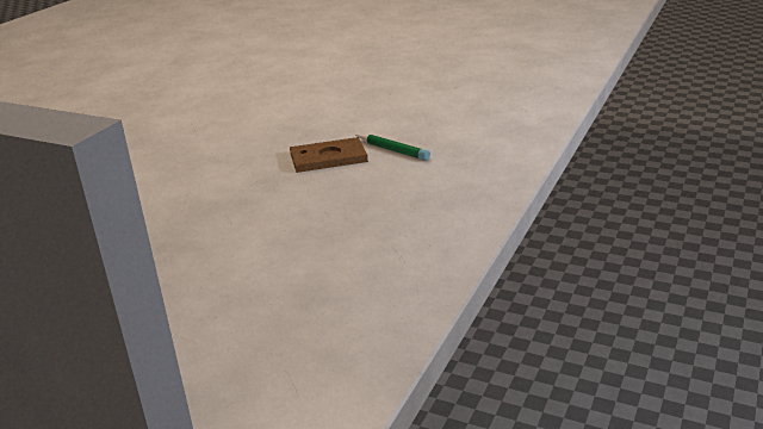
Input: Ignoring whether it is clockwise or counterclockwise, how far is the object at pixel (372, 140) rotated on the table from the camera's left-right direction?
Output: About 40°
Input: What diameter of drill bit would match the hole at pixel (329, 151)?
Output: About 1.0 in
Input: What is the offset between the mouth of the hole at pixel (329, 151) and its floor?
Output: About 0.2 in
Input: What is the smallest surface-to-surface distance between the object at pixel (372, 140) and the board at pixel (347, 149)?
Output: About 0.2 in
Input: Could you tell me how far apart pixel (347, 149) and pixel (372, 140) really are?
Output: About 1.4 in
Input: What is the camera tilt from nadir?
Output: About 61°
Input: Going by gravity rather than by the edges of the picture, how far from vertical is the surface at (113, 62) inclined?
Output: About 90°
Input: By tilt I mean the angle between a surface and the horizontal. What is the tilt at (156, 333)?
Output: About 90°
